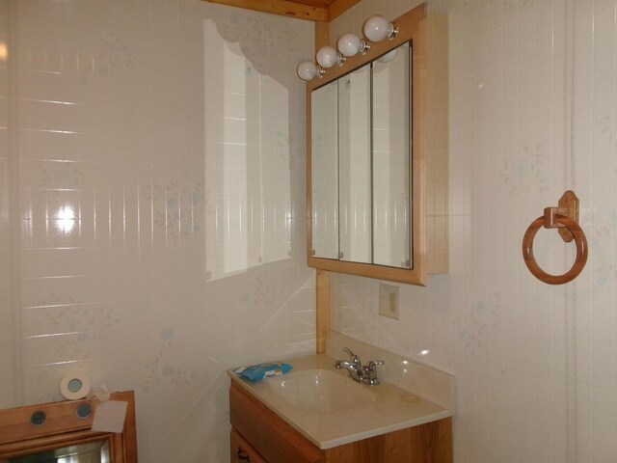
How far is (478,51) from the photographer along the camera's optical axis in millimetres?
1405

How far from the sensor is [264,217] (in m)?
2.07

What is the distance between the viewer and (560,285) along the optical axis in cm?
117

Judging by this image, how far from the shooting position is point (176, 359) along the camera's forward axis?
75.1 inches

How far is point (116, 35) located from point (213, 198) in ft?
2.27

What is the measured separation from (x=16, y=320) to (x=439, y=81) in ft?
5.20

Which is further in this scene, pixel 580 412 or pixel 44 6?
pixel 44 6

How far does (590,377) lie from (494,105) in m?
0.74

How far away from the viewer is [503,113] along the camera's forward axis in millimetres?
1334

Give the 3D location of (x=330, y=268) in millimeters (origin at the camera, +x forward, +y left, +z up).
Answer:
(1910, -85, -145)

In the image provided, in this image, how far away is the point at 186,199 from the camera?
6.26 feet

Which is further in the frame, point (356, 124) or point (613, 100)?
point (356, 124)

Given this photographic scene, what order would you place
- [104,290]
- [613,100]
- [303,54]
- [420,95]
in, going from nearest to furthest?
1. [613,100]
2. [420,95]
3. [104,290]
4. [303,54]

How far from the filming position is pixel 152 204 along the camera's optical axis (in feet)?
6.09

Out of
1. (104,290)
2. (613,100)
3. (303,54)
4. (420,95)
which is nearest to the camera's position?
(613,100)

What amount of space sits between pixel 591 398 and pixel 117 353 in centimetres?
152

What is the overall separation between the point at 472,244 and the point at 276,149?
98 centimetres

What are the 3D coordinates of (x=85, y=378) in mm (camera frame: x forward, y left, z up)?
(1712, 782, -515)

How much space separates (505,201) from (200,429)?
4.74ft

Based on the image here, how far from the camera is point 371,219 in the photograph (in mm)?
1713

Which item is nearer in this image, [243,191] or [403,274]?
[403,274]

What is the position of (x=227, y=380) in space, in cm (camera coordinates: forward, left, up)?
(200, 33, -61)

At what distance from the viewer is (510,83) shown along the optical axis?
131 centimetres
